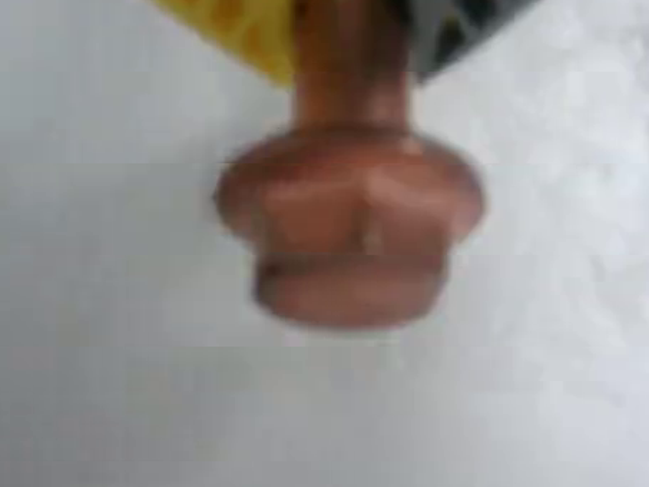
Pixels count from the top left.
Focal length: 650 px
Question: The surface at [616, 122] from the surface at [83, 7], distance?
Answer: ~5.4 in

Question: The surface at [122, 15] from the surface at [646, 135], distance?
Answer: ~5.4 in

Question: The surface at [575, 121] from the surface at [72, 2], distance?
Answer: ~5.2 in

